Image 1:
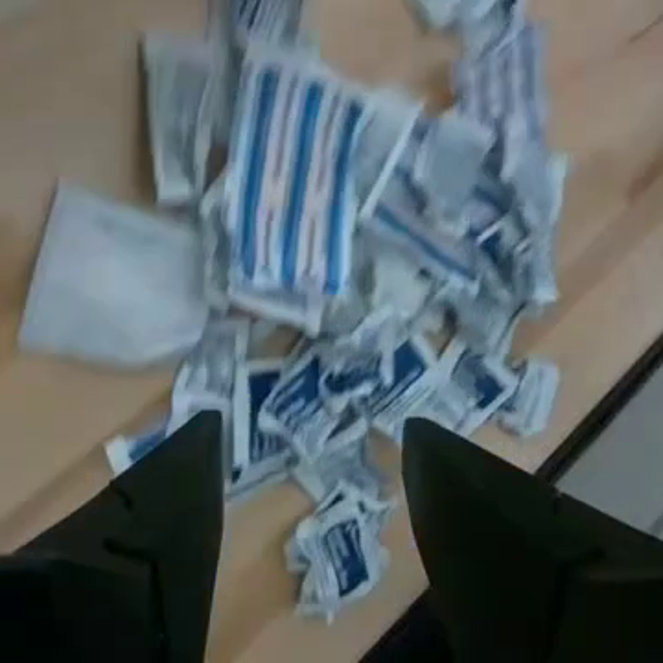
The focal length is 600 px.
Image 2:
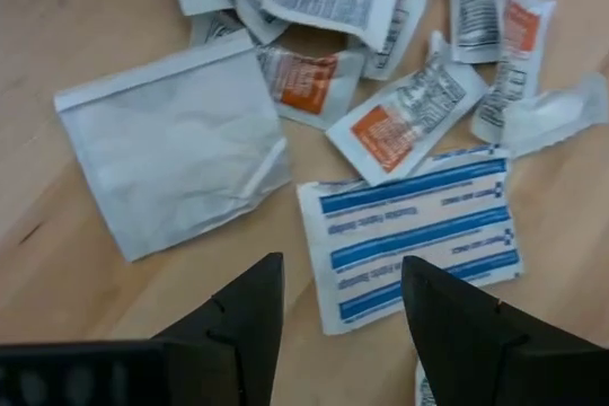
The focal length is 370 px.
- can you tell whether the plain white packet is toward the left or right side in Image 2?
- left
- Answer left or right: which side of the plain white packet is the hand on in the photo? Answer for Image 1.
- right
